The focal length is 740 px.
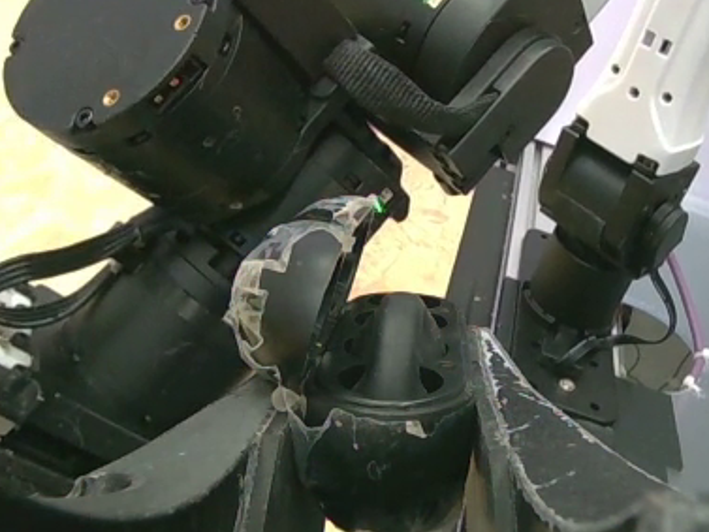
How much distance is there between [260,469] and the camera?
8.2 cm

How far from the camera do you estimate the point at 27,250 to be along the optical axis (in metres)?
0.451

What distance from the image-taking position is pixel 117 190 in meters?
0.519

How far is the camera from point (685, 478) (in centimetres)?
41.4

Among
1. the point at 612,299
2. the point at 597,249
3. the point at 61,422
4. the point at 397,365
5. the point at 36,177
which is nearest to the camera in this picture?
the point at 397,365

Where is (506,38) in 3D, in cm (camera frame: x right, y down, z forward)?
(4.6, -6.8, 21.3)

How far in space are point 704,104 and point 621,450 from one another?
0.671 ft

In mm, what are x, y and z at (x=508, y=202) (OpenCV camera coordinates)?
(139, -58, 649)

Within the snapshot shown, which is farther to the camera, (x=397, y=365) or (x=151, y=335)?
(x=151, y=335)

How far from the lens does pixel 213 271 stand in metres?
0.210

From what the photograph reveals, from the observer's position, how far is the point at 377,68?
19.4cm

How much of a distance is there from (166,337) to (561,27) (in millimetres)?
154

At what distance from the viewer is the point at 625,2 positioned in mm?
653

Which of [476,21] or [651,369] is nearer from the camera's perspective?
[476,21]

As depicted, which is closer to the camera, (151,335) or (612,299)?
(151,335)

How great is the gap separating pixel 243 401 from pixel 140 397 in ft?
0.379

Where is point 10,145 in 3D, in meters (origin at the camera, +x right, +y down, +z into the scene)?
(-0.237, -0.084, 0.532)

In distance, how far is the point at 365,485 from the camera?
96mm

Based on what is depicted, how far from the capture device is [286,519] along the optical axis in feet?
0.290

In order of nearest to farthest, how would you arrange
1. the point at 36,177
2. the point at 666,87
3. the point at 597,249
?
the point at 666,87, the point at 597,249, the point at 36,177

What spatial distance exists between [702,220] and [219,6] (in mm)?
656

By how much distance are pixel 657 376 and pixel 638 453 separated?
80 millimetres

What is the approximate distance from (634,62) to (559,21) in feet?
0.589
